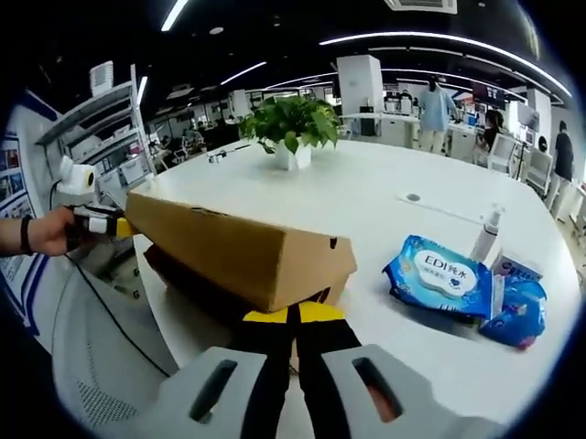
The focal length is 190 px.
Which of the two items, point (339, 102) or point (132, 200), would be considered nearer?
point (132, 200)

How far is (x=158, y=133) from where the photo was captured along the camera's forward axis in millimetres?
4216

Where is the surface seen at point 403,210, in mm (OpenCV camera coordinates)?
(258, -13, 405)

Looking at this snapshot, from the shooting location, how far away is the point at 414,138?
2.812 m

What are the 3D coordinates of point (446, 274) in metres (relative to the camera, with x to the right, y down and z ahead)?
(0.212, 0.082, 0.197)

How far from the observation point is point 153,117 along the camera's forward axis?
155.10 inches

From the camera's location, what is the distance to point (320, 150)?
0.944 metres

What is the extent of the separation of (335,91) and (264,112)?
5556mm

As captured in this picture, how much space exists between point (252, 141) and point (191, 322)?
153.8 cm

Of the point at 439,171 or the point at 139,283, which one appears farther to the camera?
the point at 139,283

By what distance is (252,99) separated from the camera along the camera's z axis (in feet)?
17.069

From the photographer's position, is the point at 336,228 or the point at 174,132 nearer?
the point at 336,228

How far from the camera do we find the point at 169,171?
1.248 m

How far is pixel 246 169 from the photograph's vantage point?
84.0 centimetres

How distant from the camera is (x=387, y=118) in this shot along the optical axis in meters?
2.510

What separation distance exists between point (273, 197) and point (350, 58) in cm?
561.5

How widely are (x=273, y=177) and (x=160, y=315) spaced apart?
0.568m

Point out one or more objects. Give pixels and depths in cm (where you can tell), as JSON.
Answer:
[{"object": "small spray bottle", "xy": [485, 233]}, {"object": "grey chair", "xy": [101, 366]}, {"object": "blue wipes pack", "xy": [439, 274], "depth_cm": 20.1}, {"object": "potted plant", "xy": [291, 123], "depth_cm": 59.4}]
